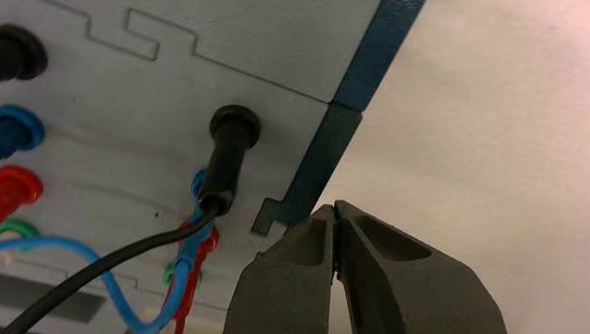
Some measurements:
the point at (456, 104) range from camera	19.8 cm
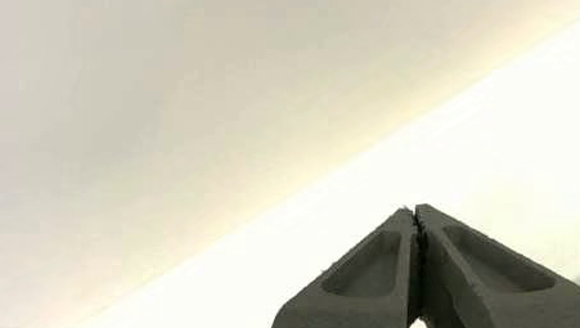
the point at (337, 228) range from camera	46.5 cm
